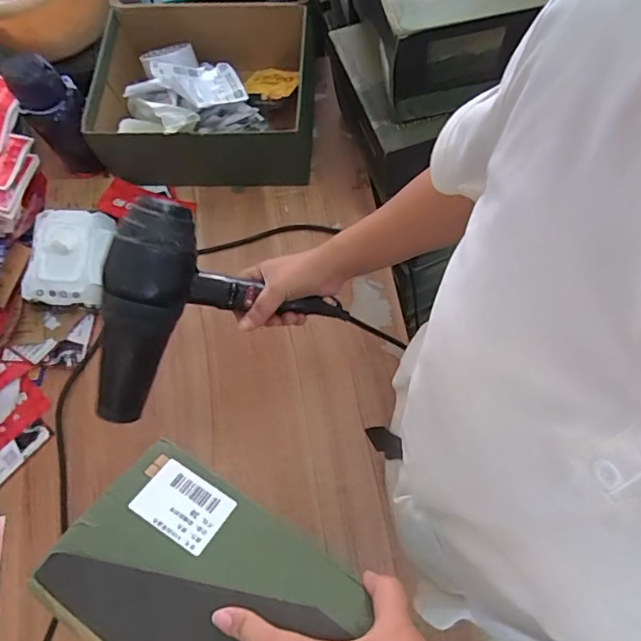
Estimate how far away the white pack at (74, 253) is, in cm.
72.7
